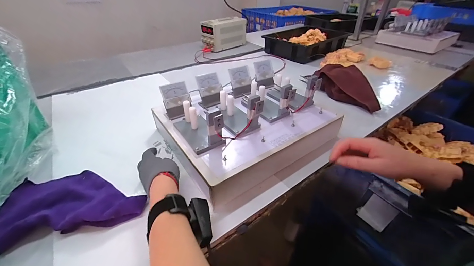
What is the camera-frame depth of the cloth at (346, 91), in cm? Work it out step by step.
Opposite edges: (312, 74), (377, 97)
Actual size across the view ≈ 24.8 cm
Size in the image = sqrt((377 - 312)^2 + (97 - 74)^2) = 69 px
Focal length ≈ 200 px
Depth = focal length * actual size / size in the image = 200 * 24.8 / 69 = 71.9 cm
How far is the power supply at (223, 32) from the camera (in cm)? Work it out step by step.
Opposite edges: (201, 34), (246, 34)
Actual size across the view ≈ 27.5 cm
Size in the image = 246 - 201 = 45 px
Depth = focal length * actual size / size in the image = 200 * 27.5 / 45 = 122.2 cm
